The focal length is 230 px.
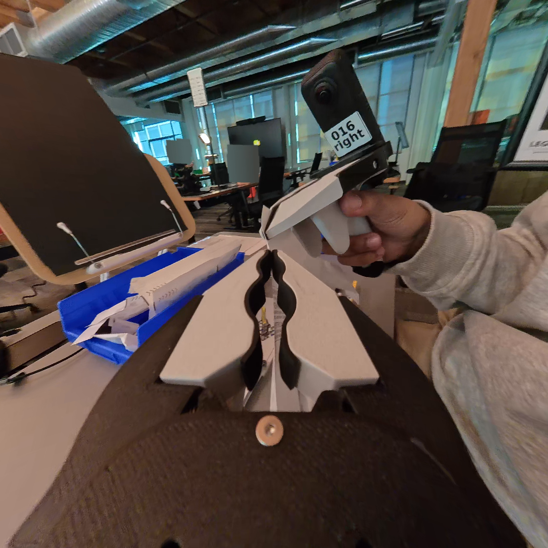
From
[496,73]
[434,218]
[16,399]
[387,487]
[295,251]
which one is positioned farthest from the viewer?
[496,73]

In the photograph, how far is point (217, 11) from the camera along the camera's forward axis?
3.67 m

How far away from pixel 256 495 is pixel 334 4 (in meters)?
5.37

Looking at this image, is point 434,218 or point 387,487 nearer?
point 387,487

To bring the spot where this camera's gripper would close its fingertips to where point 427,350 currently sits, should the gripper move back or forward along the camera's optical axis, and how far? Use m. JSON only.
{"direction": "forward", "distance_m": 0.213}

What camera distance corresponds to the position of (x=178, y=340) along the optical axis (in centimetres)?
7.5

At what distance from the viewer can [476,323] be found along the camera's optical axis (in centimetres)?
25.0

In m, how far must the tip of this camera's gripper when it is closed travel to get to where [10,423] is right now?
0.45

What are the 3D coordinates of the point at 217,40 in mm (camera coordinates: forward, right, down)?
(4223, -1041, -4296)

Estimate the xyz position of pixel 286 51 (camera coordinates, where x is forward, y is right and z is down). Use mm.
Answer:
(4423, 244, -4286)

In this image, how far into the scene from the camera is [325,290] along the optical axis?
0.10m

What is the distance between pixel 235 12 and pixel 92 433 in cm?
575.5

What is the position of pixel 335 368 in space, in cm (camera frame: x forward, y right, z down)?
(6.7, 1.8, 2.8)

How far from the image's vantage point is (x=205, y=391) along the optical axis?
6.2cm

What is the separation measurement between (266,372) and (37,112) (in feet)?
2.16

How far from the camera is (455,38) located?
4.33m

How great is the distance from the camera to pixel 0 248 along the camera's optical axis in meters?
1.27

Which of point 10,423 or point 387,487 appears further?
point 10,423

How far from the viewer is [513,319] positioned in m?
0.23

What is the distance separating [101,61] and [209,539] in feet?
23.55

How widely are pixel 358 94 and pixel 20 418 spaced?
1.871 ft

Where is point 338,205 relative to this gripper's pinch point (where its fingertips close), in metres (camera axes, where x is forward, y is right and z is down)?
(0.032, 0.052, -0.041)

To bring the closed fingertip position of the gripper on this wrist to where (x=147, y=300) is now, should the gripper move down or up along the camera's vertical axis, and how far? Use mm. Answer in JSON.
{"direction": "down", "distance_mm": 54}

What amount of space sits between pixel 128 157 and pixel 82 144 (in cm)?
8.5

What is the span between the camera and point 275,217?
15.3 centimetres

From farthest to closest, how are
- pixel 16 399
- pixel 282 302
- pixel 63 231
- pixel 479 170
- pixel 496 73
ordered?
1. pixel 496 73
2. pixel 479 170
3. pixel 63 231
4. pixel 16 399
5. pixel 282 302

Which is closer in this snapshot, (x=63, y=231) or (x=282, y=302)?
(x=282, y=302)
